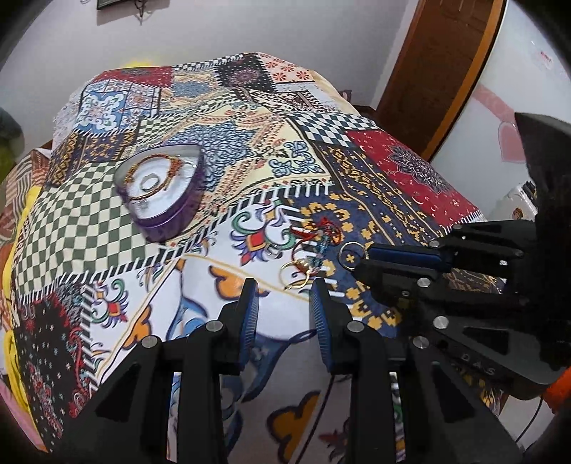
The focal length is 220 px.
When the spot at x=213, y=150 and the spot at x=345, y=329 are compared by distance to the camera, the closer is the spot at x=345, y=329.
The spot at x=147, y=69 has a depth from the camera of 17.7 inches.
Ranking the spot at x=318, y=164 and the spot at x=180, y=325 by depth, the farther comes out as the spot at x=318, y=164.
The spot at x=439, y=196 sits 9.3 inches from the camera.
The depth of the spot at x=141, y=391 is 1.6 inches.
